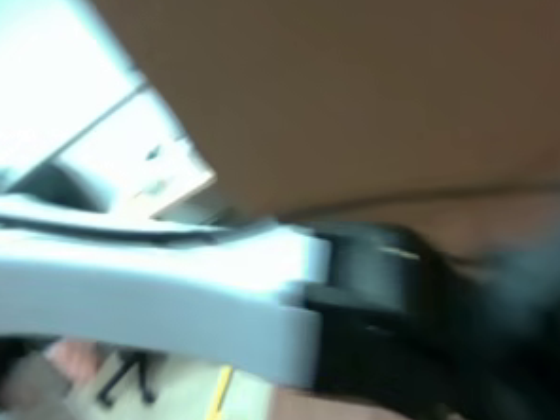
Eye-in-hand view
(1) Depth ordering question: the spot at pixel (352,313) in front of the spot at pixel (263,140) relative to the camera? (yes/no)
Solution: yes
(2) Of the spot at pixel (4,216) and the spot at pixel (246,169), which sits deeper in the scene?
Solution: My answer is the spot at pixel (246,169).
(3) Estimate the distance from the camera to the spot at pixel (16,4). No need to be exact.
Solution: 240 cm from the camera.
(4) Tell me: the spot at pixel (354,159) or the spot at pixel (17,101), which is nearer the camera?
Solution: The spot at pixel (354,159) is nearer the lens.
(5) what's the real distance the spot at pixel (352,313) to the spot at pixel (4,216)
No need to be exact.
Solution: Approximately 17 cm.
